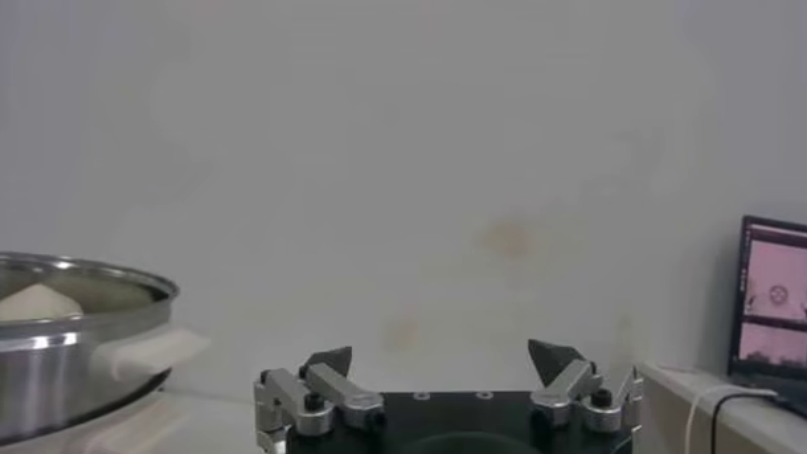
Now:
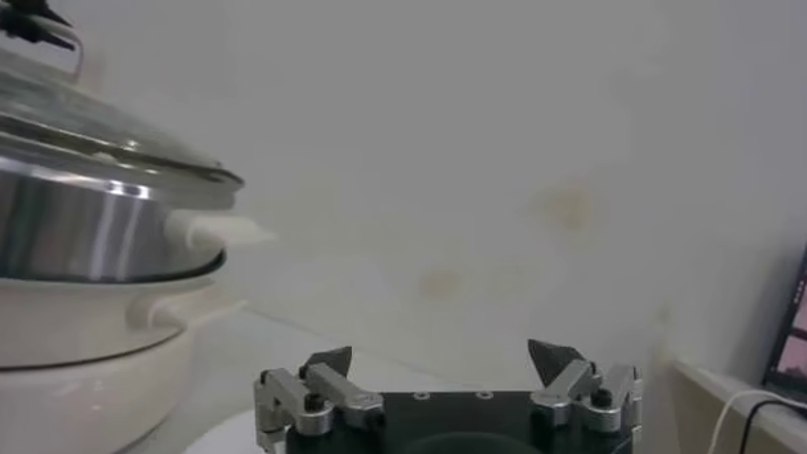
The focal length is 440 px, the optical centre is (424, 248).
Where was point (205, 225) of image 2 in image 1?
[131, 355]
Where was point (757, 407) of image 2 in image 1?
[720, 403]
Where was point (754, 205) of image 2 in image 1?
[685, 206]
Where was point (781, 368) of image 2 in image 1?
[742, 356]
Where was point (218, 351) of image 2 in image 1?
[191, 450]
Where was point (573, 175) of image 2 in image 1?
[511, 209]
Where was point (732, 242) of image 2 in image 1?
[673, 244]
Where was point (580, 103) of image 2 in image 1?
[504, 142]
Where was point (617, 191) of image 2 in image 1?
[555, 216]
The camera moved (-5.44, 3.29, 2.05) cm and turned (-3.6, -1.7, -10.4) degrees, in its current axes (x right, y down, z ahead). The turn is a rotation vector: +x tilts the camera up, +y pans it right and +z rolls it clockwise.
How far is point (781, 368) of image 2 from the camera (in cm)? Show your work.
Match in image 1: (742, 356)
Lens distortion: small
Without the rotation = (742, 356) rotated by (3.6, 1.7, 10.4) degrees = (734, 386)
Shift in x = 734 - 781 = -47 px
Pixels from centre = 734 - 424 = 310 px
Depth = (focal length · move right - pixels from centre · move ahead) / shift = (440 · (-5.44) - 310 · 2.05) / (-47) = (-2393.6 - 635.5) / (-47) = -3029.1 / (-47) = 64.4 cm
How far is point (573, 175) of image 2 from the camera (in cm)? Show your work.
Match in image 1: (511, 209)
Lens distortion: small
Without the rotation = (511, 209) rotated by (3.6, 1.7, 10.4) degrees = (533, 199)
Shift in x = 533 - 573 = -40 px
Pixels from centre = 533 - 424 = 109 px
Depth = (focal length · move right - pixels from centre · move ahead) / shift = (440 · (-5.44) - 109 · 2.05) / (-40) = (-2393.6 - 223.45) / (-40) = -2617.05 / (-40) = 65.4 cm
